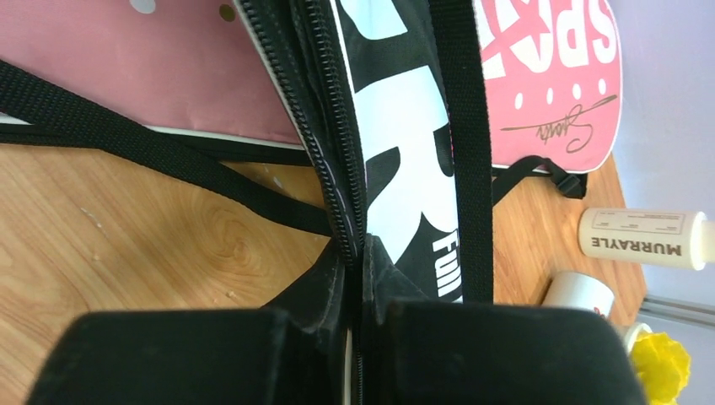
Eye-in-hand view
In the gripper's forward direction, the gap from the tips to the black strap near 569,183 measures 21 cm.
Compared with the jaws, the black strap near 569,183 is off to the right.
